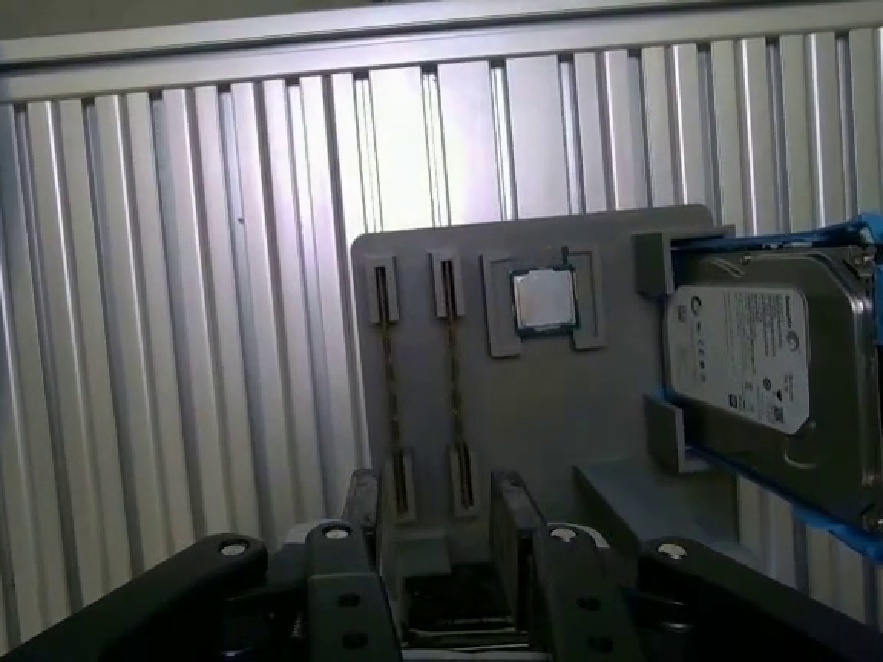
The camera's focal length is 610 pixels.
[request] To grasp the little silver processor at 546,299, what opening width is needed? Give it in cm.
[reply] 3.5 centimetres
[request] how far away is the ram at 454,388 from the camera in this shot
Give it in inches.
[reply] Roughly 13.5 inches from the viewpoint.
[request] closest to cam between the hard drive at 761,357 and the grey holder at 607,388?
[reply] The hard drive is the nearer one.
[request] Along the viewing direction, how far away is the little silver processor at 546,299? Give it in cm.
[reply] Maybe 33.2 centimetres.
